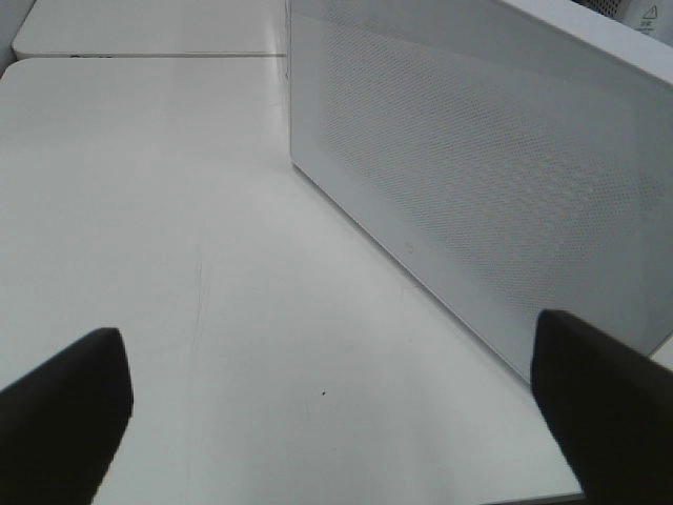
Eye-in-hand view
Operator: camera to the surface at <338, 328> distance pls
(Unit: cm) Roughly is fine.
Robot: Around 43 centimeters
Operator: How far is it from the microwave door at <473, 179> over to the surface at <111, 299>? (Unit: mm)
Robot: Around 305 millimeters
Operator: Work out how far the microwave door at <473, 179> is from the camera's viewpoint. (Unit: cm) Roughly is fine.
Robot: Around 34 centimeters
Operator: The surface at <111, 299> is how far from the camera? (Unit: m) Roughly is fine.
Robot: Around 0.43 meters
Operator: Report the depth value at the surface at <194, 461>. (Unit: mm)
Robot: Around 350 millimeters
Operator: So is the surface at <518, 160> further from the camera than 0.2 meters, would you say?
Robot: Yes
